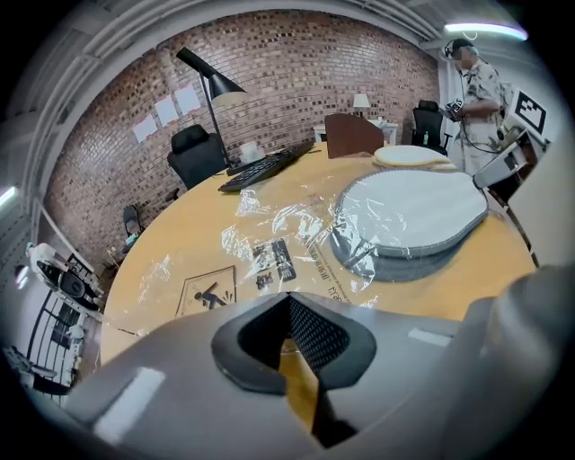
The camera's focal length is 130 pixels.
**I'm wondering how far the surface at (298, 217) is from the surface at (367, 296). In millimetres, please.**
Approximately 128 millimetres.

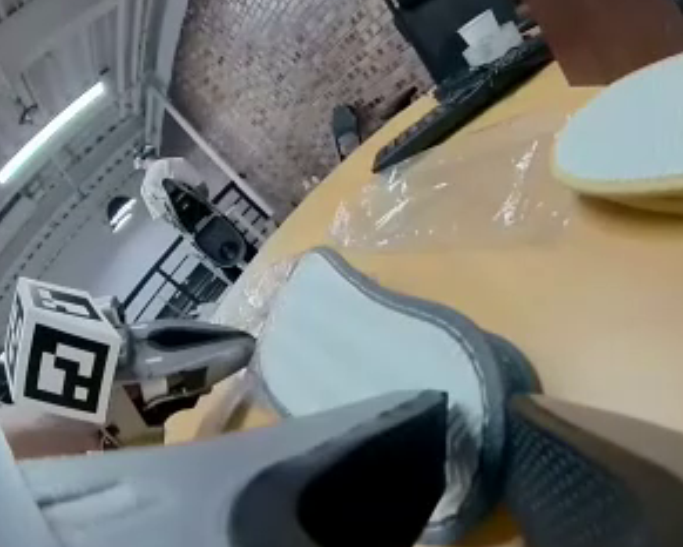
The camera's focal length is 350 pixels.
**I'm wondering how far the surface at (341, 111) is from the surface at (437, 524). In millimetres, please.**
Approximately 2652 millimetres.

